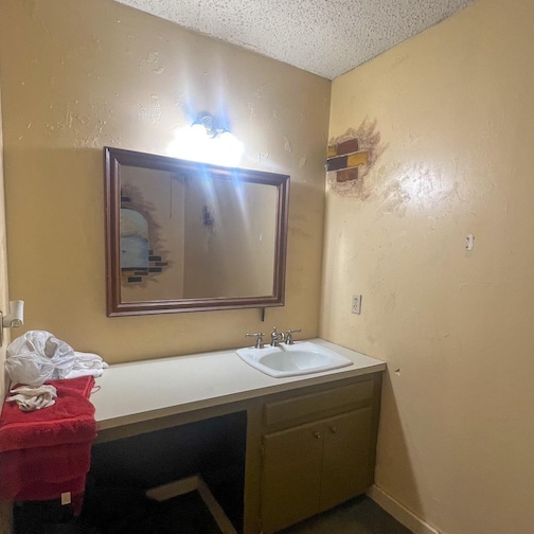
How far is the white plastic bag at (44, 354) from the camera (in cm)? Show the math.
Endpoints: (5, 357), (75, 357)
Actual size ≈ 26.0 cm
Size in pixels = 75 - 5 = 70 px
Focal length ≈ 370 px
Depth = focal length × actual size / size in pixels = 370 × 26.0 / 70 = 137.4 cm
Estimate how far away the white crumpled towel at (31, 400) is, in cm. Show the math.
Endpoints: (5, 400), (56, 397)
Actual size ≈ 17.2 cm
Size in pixels = √((56 - 5)² + (400 - 397)²) = 51 px
Depth = focal length × actual size / size in pixels = 370 × 17.2 / 51 = 124.8 cm
